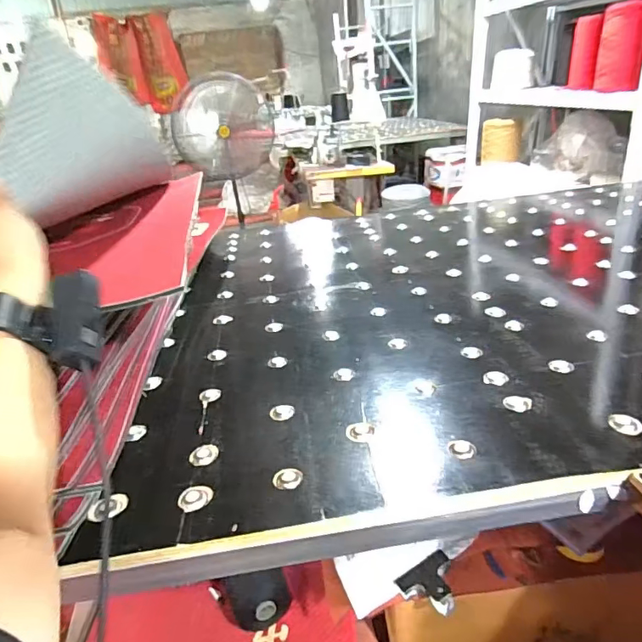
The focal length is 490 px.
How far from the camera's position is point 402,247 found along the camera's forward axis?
123.6 cm

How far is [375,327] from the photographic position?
86.1 cm

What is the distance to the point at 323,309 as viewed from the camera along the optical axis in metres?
0.96

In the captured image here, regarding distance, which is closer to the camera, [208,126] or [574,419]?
[574,419]

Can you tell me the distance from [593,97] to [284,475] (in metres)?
2.15

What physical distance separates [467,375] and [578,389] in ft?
0.46

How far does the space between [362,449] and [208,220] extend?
3.237 feet

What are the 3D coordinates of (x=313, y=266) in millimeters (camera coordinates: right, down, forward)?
(-18, -134, 1185)

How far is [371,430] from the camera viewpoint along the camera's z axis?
0.61m

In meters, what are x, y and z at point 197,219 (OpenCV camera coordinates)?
(-0.336, -0.276, 1.321)

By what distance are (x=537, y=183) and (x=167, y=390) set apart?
7.265 feet

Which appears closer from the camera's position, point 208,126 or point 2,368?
point 2,368

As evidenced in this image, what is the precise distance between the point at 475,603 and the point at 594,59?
202.0cm

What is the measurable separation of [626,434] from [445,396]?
0.686ft

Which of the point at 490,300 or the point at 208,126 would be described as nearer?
the point at 490,300

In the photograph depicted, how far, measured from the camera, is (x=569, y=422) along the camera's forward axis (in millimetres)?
577

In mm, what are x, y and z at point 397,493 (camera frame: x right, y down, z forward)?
(82, 185, 519)

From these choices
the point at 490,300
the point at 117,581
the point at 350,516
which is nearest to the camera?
the point at 117,581

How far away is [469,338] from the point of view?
782mm

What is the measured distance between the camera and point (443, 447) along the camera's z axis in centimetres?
56.4

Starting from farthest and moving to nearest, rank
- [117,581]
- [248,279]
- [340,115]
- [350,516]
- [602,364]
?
1. [340,115]
2. [248,279]
3. [602,364]
4. [350,516]
5. [117,581]

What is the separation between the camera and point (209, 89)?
2513 mm

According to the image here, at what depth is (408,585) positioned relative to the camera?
75.0cm
